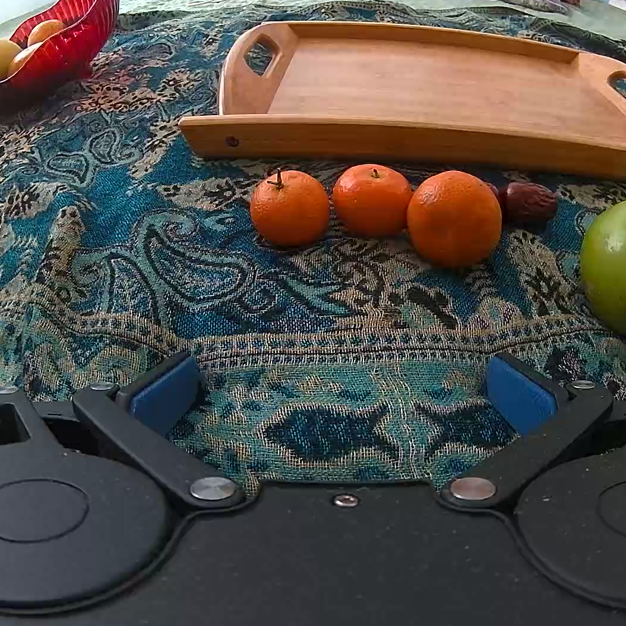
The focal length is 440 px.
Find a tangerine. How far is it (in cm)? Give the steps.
Position in the image: (454, 217)
Edge pixels: (454, 170), (454, 267)
Span in pixels = 267 - 170 = 97 px
Actual span: about 4.1 cm
Depth = focal length * actual span / span in pixels = 440 * 4.1 / 97 = 18.6 cm
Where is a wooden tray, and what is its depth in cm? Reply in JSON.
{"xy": [388, 94], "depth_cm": 31.3}
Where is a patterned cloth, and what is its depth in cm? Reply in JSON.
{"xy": [75, 246], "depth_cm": 18.0}
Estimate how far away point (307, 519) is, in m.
0.05
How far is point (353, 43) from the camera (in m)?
0.41
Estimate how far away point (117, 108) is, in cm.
32.3
